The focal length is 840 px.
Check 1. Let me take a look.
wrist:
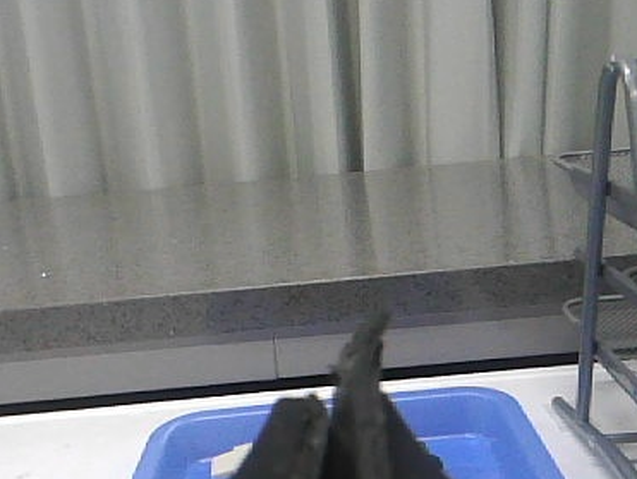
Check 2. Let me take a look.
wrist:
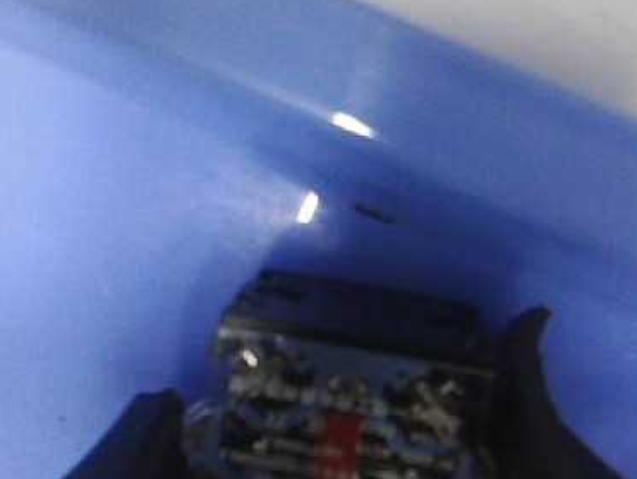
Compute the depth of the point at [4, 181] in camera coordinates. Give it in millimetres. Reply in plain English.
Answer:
That's 125 mm.
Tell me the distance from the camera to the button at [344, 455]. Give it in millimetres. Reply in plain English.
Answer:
I'd estimate 104 mm.
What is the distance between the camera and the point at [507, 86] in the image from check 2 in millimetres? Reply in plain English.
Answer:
About 106 mm from the camera.
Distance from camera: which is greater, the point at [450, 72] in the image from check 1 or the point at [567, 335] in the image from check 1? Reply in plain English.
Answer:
Looks like the point at [450, 72] in the image from check 1.
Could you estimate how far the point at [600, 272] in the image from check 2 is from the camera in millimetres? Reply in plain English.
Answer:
Maybe 112 mm.
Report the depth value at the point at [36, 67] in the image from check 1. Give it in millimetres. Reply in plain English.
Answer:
I'd say 1225 mm.
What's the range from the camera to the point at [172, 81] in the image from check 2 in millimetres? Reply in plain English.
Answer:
114 mm from the camera.
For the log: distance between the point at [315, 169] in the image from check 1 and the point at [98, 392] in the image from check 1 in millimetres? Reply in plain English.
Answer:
About 611 mm, straight-line.
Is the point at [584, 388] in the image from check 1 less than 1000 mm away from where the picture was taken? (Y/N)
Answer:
Y
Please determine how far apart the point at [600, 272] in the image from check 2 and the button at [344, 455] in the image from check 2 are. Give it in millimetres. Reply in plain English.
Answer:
Best guess: 42 mm.
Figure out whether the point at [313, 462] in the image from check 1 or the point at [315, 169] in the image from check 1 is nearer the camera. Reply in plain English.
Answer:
The nearer one is the point at [313, 462] in the image from check 1.
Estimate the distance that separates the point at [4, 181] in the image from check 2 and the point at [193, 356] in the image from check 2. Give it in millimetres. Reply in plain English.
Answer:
My estimate is 38 mm.
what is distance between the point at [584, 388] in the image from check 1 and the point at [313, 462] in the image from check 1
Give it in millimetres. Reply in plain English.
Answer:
Best guess: 522 mm.
